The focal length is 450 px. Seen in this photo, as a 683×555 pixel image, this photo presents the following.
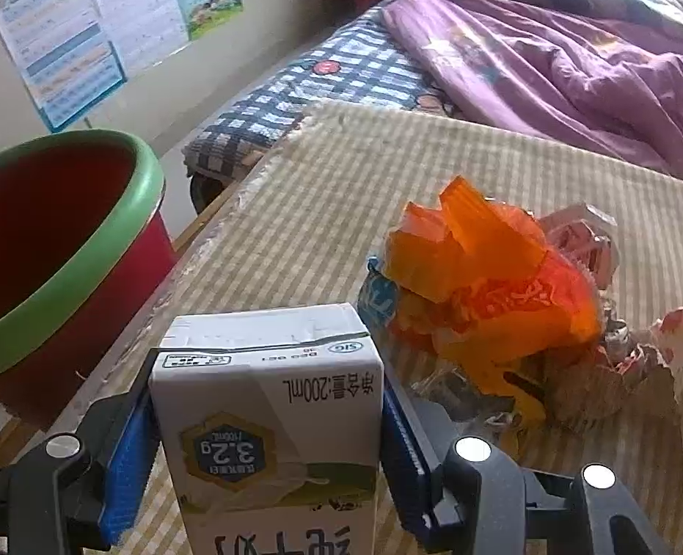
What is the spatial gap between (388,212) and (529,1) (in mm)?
1441

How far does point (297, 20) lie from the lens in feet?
7.536

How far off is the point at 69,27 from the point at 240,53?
0.971 metres

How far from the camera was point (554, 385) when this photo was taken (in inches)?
7.29

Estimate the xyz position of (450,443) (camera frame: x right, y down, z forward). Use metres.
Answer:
(0.022, 0.032, 0.082)

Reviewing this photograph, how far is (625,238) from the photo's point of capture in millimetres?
271

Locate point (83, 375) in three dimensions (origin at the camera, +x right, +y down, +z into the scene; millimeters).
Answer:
(-159, 64, 246)

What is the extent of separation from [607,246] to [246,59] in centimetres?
223.3

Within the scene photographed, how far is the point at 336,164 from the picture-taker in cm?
34.2

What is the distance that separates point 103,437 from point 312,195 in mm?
263

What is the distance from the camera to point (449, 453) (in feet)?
0.255

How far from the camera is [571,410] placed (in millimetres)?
179

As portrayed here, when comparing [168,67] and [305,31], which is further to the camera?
[305,31]

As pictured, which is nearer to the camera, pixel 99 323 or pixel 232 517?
pixel 232 517

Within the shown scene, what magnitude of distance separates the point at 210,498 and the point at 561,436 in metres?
0.177

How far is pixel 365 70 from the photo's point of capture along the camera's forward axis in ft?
3.673

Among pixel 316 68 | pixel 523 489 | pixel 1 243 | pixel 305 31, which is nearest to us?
pixel 523 489

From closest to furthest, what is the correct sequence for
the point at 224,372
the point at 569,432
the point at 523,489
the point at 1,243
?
the point at 523,489
the point at 224,372
the point at 569,432
the point at 1,243

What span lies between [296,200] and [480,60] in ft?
3.195

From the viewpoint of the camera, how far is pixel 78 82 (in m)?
1.306

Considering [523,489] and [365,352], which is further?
[365,352]

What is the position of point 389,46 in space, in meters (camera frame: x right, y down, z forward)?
(0.162, -0.676, 1.215)

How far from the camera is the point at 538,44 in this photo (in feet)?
3.404
